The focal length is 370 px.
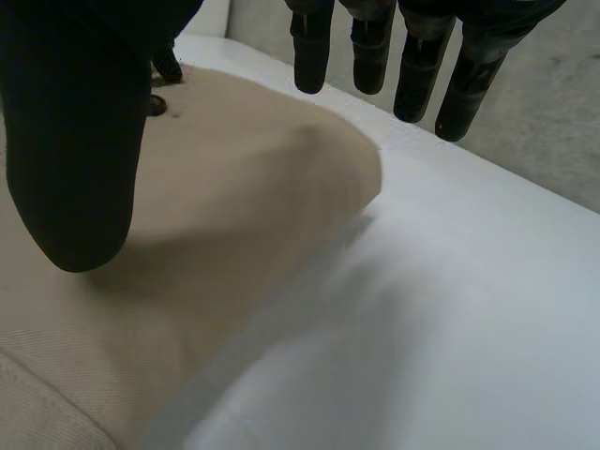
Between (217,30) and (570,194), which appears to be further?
(217,30)

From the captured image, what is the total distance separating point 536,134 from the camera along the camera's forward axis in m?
0.51

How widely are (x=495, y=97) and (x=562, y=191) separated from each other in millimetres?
161

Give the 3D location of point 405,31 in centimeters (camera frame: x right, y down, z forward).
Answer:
(17.5, -30.7, 59.1)

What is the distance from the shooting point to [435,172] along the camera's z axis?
1.532ft

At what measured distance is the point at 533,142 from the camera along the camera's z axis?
1.685ft

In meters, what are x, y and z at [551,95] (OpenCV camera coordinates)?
(0.339, -0.169, 0.487)

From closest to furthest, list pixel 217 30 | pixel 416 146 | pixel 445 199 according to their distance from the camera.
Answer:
pixel 445 199, pixel 416 146, pixel 217 30

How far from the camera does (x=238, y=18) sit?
2.749 feet

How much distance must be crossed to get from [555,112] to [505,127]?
61 millimetres

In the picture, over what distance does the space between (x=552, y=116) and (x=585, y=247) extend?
207mm

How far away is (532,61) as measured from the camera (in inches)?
19.36

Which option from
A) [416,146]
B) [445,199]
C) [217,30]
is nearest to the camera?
[445,199]

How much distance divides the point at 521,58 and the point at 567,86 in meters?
0.07

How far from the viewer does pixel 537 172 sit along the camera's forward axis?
1.706ft

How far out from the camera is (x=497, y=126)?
0.54 m

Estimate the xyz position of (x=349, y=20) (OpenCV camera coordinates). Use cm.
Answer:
(9.4, -36.0, 65.5)

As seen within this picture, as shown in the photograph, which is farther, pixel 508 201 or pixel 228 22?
pixel 228 22

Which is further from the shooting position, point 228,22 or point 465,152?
point 228,22

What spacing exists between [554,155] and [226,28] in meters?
0.72

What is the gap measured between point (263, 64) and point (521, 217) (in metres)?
0.55

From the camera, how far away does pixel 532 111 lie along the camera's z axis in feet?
1.66

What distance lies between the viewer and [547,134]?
0.50 meters
